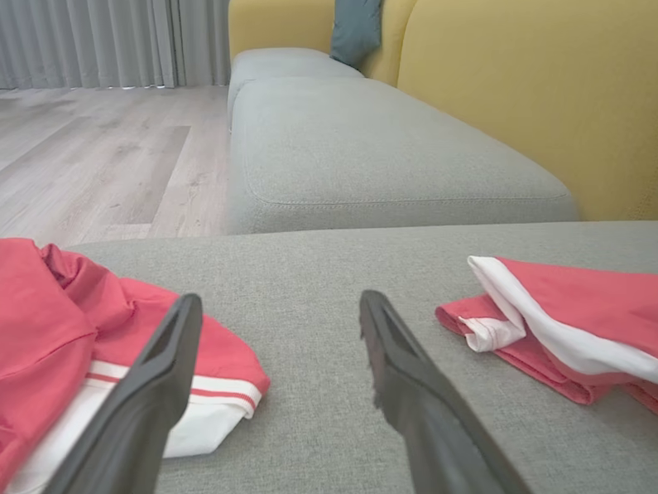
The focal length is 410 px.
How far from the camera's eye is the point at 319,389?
0.793ft

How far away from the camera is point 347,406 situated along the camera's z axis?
0.764 ft

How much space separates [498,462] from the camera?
0.062m

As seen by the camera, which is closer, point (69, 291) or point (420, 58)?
point (69, 291)

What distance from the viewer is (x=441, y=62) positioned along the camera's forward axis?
126.3cm

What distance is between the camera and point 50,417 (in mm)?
184

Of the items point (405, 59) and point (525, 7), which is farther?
point (405, 59)

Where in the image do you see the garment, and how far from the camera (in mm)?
(641,310), 239 mm

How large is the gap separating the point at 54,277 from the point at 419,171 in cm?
56.4

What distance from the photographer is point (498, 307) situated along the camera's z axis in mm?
296

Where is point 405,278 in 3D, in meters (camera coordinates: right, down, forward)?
(0.064, 0.027, 0.355)

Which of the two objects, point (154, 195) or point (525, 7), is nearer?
point (525, 7)

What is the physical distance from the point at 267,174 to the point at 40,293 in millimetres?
471

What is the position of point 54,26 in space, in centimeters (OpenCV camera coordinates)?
(-220.2, -179.1, 304.2)

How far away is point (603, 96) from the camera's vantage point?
712 millimetres

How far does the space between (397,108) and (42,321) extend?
98.7 centimetres

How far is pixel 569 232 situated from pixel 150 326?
1.437 feet

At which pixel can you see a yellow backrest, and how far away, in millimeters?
(618, 77), 687 millimeters

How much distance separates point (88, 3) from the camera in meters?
3.030
